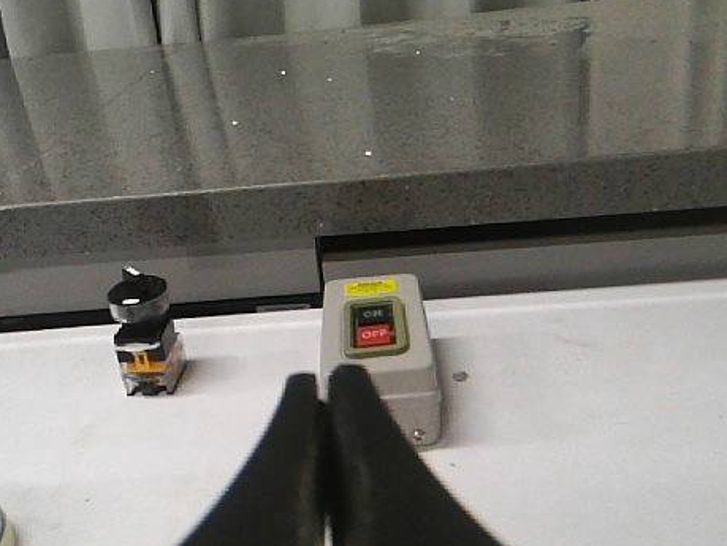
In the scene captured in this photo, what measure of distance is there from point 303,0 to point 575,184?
71.0cm

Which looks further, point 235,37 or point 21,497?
point 235,37

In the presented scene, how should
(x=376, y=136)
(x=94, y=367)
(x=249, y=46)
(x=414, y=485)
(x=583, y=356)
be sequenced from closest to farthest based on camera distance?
(x=414, y=485) < (x=583, y=356) < (x=94, y=367) < (x=376, y=136) < (x=249, y=46)

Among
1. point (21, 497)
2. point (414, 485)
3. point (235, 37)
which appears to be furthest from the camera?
point (235, 37)

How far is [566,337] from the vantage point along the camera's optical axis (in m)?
0.49

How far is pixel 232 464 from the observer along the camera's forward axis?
1.362 ft

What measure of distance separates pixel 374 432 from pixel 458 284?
0.46 meters

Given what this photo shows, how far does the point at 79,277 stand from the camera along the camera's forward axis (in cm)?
54.7

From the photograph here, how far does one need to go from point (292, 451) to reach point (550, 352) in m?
0.41

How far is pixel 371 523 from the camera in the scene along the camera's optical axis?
76 mm

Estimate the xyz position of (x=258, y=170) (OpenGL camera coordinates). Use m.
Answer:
(-0.073, 0.072, -0.536)

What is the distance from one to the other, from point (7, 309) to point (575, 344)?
39.4cm

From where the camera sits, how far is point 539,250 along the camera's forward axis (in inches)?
21.12

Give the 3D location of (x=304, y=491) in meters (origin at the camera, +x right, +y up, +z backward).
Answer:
(-0.006, -0.022, -0.082)

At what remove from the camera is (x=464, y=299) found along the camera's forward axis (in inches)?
21.53

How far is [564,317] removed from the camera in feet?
1.70

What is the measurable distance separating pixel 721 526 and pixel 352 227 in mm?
266

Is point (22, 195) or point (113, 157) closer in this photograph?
point (22, 195)

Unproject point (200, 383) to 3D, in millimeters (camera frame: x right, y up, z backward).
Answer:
(-101, -68, -483)

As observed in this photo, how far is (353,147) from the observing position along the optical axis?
22.18 inches

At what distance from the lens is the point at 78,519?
388mm

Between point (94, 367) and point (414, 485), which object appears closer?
point (414, 485)

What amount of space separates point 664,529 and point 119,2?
0.95 metres
